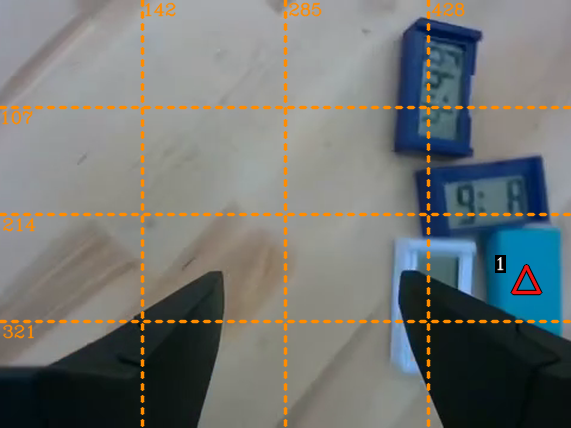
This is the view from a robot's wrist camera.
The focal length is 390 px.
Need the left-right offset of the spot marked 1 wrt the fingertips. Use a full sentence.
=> Measured sideways from the fingers, the position of the spot marked 1 is 11.0cm right.
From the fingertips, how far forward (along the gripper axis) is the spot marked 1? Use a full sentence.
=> The forward distance from the fingertips along the gripper's axis to the spot marked 1 is 6.9cm.
